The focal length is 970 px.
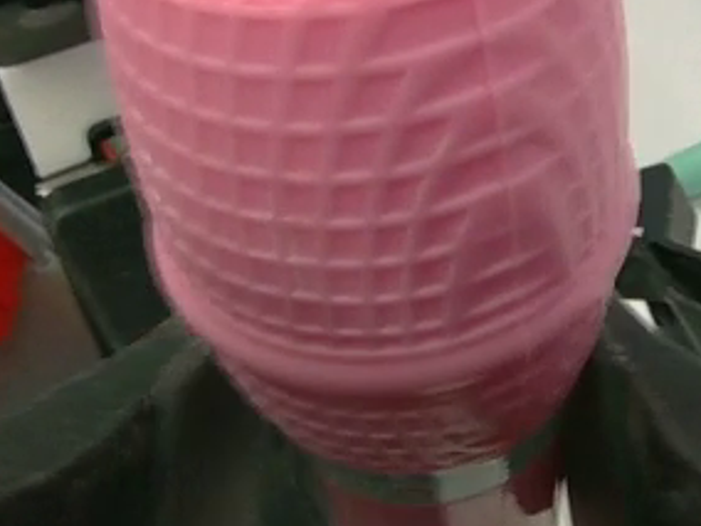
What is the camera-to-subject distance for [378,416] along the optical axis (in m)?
0.094

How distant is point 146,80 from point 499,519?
0.071 meters

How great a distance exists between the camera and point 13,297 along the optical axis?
100.3cm

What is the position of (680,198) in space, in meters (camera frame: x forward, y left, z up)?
(0.328, -0.115, 0.022)

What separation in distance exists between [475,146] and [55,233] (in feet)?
0.392

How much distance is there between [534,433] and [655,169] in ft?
0.807

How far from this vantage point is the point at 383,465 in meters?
0.104

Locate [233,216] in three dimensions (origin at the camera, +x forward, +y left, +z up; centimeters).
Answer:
(8.0, 0.9, 0.4)

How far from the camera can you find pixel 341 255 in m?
0.079

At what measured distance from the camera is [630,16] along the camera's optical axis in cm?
81.0

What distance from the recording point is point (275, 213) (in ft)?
0.255

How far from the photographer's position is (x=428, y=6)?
0.218ft

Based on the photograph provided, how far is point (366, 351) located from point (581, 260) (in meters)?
0.021

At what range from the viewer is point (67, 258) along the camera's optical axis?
0.179m

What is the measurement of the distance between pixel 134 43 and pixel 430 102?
0.076 ft

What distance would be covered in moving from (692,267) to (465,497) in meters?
0.207

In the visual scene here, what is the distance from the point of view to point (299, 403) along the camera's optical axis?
9.6 centimetres

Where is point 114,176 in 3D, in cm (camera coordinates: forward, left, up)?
(18.5, 4.3, 1.6)
